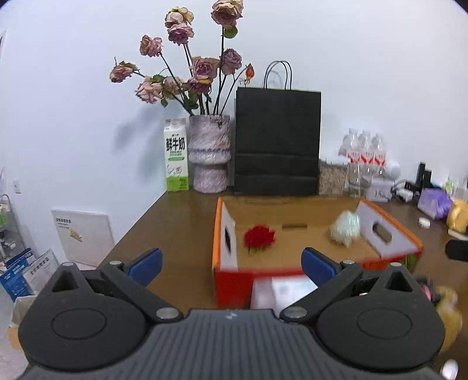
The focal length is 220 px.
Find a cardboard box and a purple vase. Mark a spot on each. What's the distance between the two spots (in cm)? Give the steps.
Cardboard box: at (301, 222), depth ≈ 46.9 cm
Purple vase: at (210, 140), depth ≈ 62.2 cm
Offset in the image plane ≈ 31.0 cm
Depth offset = 62.2 − 46.9 = 15.3 cm
Total distance = √(offset in the image plane² + depth offset²) = √(31.0² + 15.3²) = 34.6 cm
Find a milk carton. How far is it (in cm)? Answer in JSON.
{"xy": [174, 129], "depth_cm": 64.4}
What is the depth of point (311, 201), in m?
0.45
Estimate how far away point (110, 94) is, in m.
0.70
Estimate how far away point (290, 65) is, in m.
0.64
